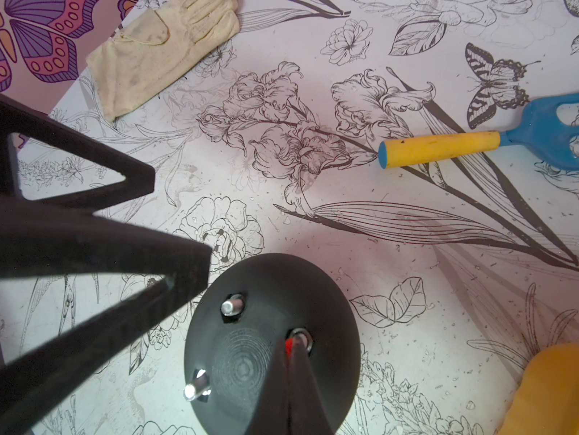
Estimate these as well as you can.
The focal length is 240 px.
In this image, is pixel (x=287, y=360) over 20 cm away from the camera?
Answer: No
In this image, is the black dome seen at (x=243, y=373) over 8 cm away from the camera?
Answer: Yes
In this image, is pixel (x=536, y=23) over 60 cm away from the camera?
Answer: No
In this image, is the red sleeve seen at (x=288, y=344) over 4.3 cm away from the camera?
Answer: Yes
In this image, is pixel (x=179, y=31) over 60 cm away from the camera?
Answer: No
